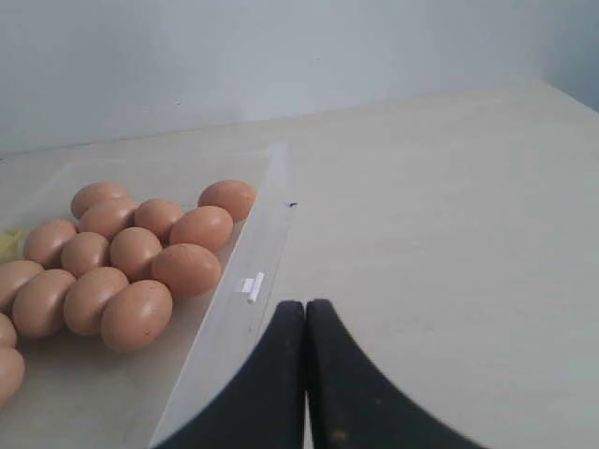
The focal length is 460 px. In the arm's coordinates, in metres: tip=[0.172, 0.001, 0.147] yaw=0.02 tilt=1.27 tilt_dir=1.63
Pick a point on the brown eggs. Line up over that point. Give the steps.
Brown eggs: pixel (137, 253)
Where the gripper would land: below the image
Error right in the image ≈ -0.145 m
Error up in the image ≈ 0.203 m
Image right, in the arm's axes = (cos(yaw), sin(yaw)) = (cos(0.02), sin(0.02)) = (1.000, 0.020)
Image up, in the arm's axes = (-sin(yaw), cos(yaw)) = (-0.020, 1.000)
Move = error right × image right + error up × image up = -0.145 × (1.000, 0.020) + 0.203 × (-0.020, 1.000) = (-0.149, 0.200) m
New position = tip + move = (0.172, 0.001) + (-0.149, 0.200) = (0.023, 0.201) m
Length of the move = √((-0.149)² + 0.200²) = 0.249 m
Lined up to begin with (within 0.02 m)? 0.249 ≥ 0.02, so no
